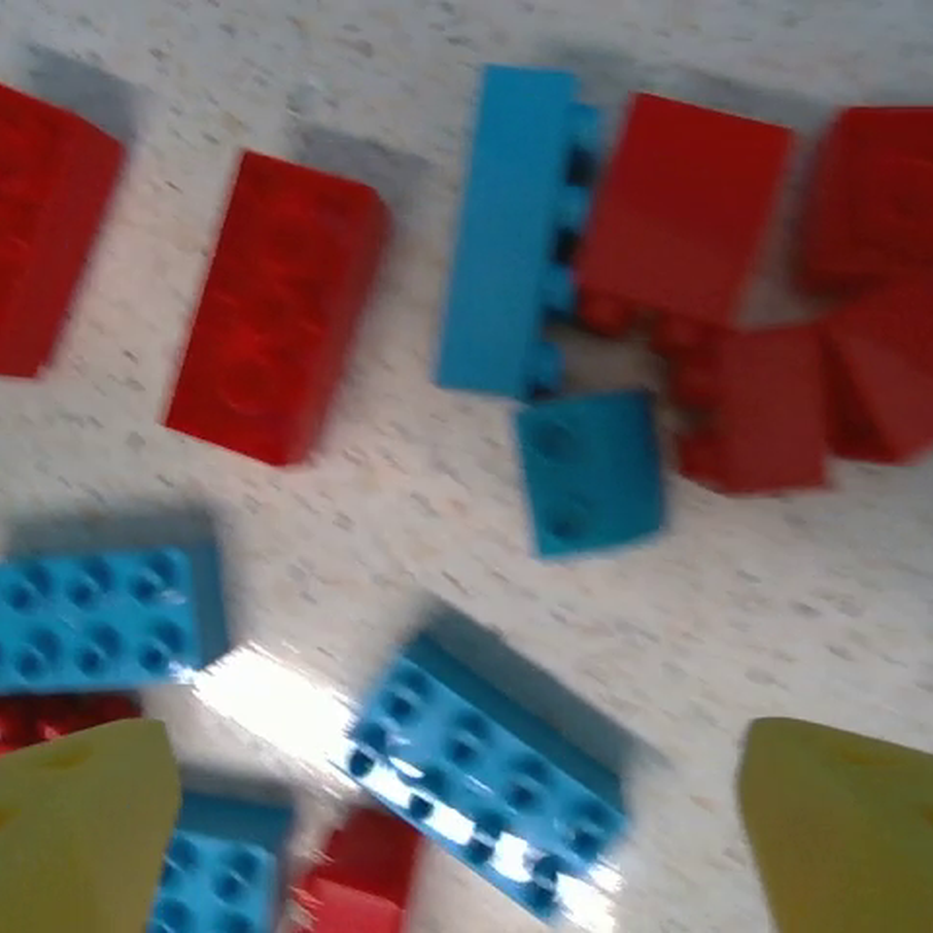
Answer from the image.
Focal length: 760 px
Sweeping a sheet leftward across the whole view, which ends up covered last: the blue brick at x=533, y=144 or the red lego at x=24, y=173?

The red lego.

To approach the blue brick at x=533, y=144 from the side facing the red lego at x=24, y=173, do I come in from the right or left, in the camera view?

Left.

